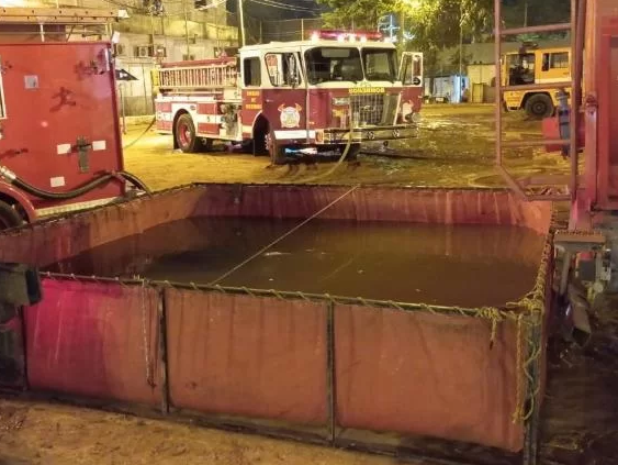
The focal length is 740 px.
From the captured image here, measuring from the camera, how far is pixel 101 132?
10.00 metres

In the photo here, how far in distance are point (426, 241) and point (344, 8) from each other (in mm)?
24623

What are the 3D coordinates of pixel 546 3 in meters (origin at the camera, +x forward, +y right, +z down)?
(53.86, 17.38, -16.74)

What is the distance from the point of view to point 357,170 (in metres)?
16.9

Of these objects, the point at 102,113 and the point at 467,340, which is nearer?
the point at 467,340

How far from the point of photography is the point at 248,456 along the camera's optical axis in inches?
176

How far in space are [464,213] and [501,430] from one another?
5.64 metres

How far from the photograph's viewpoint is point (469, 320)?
4.19 meters

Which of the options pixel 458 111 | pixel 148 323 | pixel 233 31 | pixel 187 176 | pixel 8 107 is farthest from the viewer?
pixel 233 31

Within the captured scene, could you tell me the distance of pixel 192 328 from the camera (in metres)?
4.82

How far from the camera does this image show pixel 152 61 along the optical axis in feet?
128

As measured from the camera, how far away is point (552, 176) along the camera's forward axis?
6125mm

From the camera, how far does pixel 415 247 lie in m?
9.13

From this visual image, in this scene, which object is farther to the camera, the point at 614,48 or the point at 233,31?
the point at 233,31

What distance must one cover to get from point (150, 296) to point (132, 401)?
0.79 m

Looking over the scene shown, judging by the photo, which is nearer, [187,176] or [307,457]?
[307,457]

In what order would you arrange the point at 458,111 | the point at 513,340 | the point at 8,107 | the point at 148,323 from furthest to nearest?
the point at 458,111, the point at 8,107, the point at 148,323, the point at 513,340

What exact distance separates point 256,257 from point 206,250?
83cm

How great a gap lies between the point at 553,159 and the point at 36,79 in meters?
11.7

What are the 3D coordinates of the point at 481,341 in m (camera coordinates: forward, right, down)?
(4.19, 0.97, 0.61)

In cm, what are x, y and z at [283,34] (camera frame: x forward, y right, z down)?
(5471, -188, -1474)

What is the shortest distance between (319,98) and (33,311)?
12052 mm

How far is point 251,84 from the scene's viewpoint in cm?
1779
